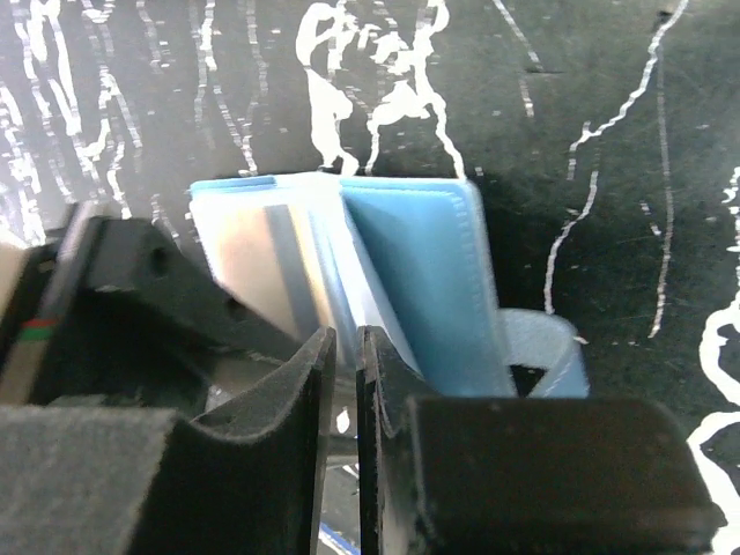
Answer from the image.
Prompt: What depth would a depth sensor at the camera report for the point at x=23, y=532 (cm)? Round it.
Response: Its depth is about 3 cm.

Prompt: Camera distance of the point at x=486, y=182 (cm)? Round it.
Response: About 13 cm.

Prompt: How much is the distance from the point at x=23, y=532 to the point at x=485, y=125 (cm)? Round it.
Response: I get 13 cm.

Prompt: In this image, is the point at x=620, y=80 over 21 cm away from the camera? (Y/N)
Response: N

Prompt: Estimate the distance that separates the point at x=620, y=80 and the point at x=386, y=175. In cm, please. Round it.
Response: 7 cm or so.

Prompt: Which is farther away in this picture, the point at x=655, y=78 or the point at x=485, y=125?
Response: The point at x=485, y=125, it's more distant.

